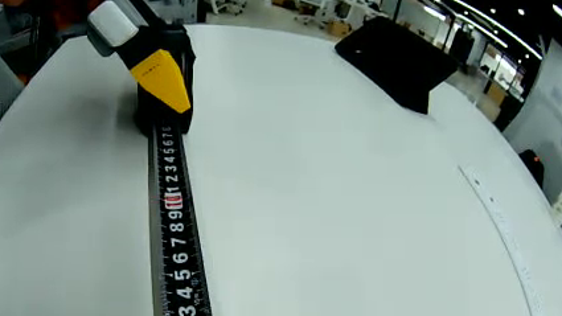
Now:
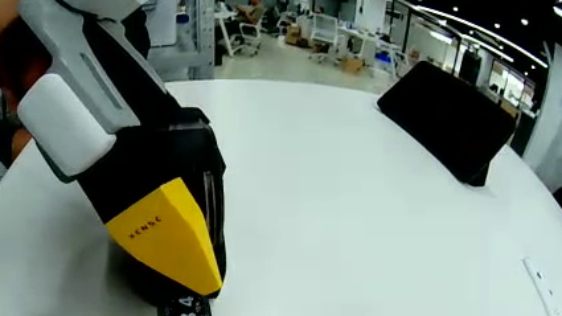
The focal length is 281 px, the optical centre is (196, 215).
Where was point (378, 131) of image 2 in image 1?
[331, 66]
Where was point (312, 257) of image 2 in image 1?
[258, 124]
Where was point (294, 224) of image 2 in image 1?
[247, 107]
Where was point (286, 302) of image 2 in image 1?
[238, 143]
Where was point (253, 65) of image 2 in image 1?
[237, 22]
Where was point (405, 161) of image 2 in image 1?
[350, 86]
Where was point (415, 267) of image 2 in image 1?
[343, 142]
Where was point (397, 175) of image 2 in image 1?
[339, 92]
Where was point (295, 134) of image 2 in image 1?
[257, 61]
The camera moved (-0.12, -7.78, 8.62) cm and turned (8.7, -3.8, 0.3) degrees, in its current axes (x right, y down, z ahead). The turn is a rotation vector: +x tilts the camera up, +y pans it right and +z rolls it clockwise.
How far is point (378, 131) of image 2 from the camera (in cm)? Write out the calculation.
Match in image 1: (331, 66)
Lens distortion: too large to triangulate
Depth ~ 32.5 cm
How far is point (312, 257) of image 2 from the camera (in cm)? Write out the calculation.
Match in image 1: (258, 124)
Lens distortion: too large to triangulate
Depth ~ 17.7 cm
